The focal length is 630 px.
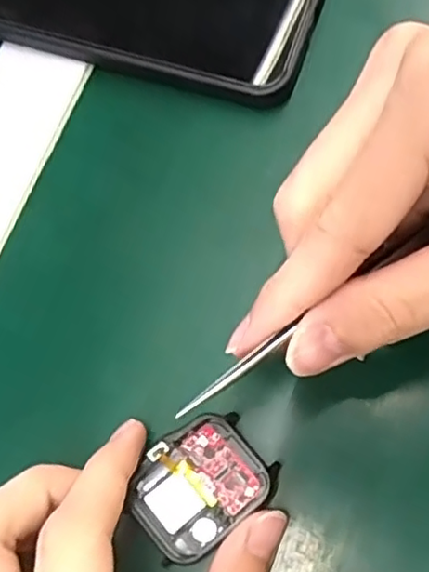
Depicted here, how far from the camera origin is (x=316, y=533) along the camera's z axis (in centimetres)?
20.1

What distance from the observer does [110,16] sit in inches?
10.65

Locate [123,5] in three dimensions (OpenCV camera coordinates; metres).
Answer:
(-0.033, -0.107, 0.272)

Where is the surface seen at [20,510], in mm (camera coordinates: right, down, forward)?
(-57, 67, 189)

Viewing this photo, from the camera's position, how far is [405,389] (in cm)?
21.4

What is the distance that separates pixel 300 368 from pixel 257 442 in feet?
0.158

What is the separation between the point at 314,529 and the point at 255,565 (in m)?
0.026

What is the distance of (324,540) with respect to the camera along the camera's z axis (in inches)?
7.84

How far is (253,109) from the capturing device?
0.258m

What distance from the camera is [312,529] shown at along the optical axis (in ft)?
0.660

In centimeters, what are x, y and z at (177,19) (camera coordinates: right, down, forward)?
(-1.2, -10.2, 26.7)

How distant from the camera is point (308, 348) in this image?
0.180m

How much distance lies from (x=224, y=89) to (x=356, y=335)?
0.408 feet

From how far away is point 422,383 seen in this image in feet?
0.699

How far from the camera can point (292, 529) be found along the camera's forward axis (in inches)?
7.94

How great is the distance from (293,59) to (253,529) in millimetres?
176
